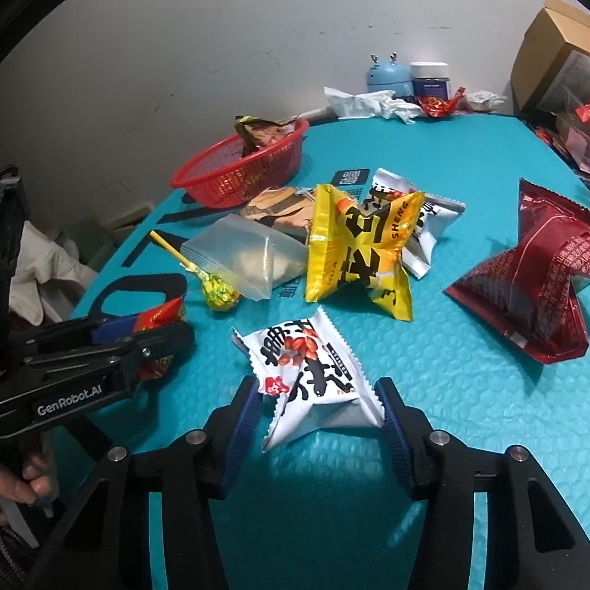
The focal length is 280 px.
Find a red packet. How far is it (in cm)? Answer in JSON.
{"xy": [519, 292], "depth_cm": 10.3}
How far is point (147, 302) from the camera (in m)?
0.233
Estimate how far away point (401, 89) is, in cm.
35.6
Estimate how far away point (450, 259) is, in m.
0.166
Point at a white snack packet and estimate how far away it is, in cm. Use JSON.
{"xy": [302, 361], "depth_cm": 10.7}
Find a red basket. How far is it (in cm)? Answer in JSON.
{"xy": [222, 179], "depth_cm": 24.2}
